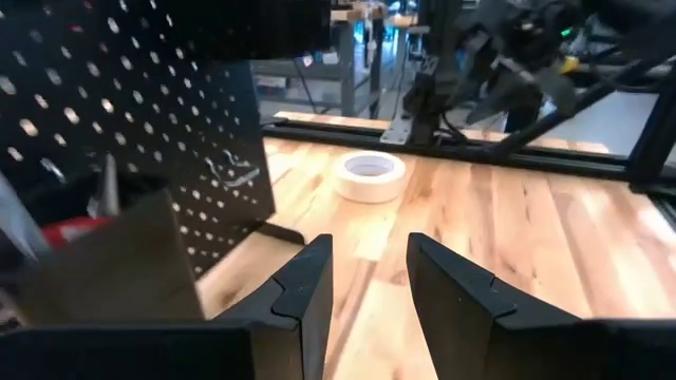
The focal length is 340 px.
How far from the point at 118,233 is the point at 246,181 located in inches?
8.41

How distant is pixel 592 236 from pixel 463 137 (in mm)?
292

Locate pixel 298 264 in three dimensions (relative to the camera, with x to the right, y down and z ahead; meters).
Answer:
(-0.010, 0.017, 0.081)

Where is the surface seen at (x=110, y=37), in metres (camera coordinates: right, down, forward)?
(-0.165, -0.112, 0.243)

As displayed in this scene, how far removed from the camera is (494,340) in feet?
0.19

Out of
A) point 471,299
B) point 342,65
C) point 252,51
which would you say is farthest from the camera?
point 342,65

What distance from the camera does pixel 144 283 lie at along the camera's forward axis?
0.21m

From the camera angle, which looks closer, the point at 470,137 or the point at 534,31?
the point at 534,31

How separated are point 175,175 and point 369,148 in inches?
17.59

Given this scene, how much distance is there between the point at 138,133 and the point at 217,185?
0.327ft

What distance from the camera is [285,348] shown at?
50 mm

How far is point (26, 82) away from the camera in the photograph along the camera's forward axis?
0.20m

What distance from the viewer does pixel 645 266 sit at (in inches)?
15.55

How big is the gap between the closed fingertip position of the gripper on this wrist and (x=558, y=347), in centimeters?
6.9

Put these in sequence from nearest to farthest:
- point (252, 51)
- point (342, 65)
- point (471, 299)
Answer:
point (471, 299), point (252, 51), point (342, 65)

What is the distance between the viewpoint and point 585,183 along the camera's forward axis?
0.57 meters

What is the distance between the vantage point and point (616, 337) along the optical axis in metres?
0.04

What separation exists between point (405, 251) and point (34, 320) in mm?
349

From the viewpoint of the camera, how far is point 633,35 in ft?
1.04

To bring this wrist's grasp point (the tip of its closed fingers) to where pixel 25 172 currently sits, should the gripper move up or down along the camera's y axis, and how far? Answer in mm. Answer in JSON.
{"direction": "up", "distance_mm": 32}

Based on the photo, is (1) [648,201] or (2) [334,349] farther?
(1) [648,201]

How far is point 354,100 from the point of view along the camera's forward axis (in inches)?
94.64

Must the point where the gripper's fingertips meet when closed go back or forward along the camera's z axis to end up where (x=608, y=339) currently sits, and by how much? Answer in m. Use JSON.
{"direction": "back", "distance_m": 0.073}

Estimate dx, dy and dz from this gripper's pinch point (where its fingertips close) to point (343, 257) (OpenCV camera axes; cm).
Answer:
(-0.6, 5.9, 31.1)

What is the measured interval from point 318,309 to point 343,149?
0.64 metres

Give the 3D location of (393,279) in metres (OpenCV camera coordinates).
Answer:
(0.059, 0.097, 0.385)

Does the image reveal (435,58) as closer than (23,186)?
No
